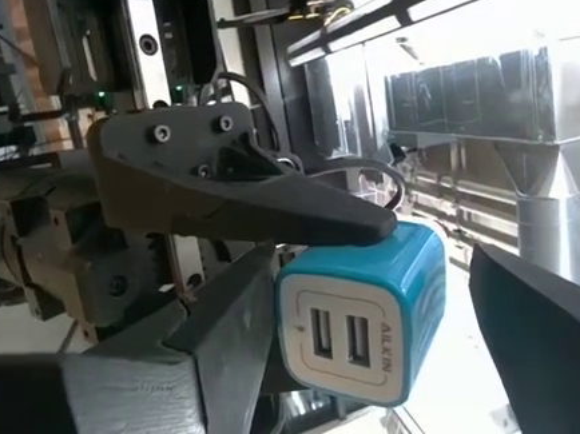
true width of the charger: 4 centimetres
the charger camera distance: 8 centimetres
